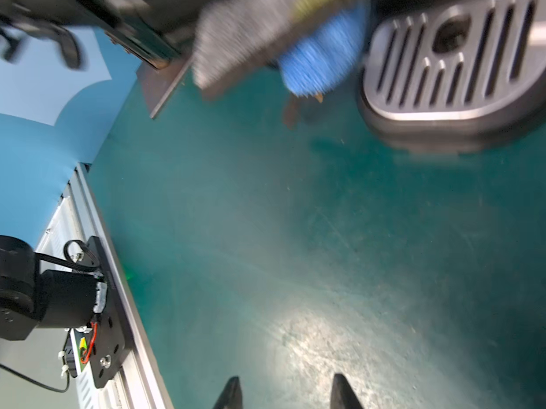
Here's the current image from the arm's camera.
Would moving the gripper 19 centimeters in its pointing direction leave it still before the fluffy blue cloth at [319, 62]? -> no
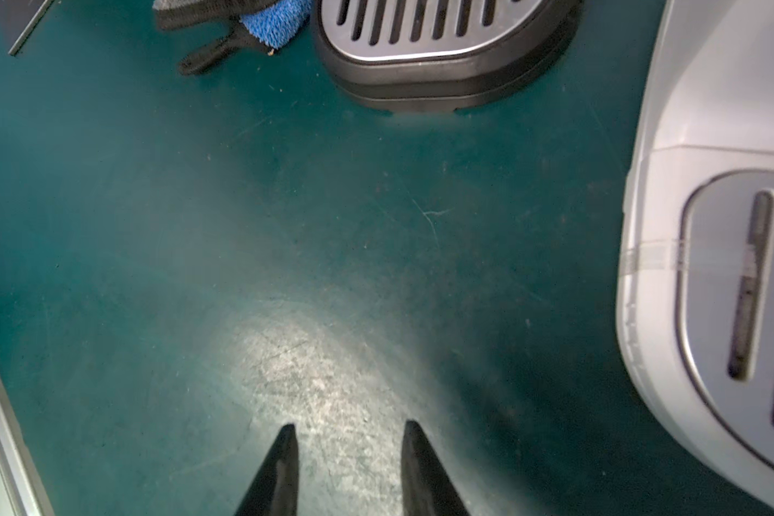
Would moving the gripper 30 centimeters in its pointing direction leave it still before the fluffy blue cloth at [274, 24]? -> no
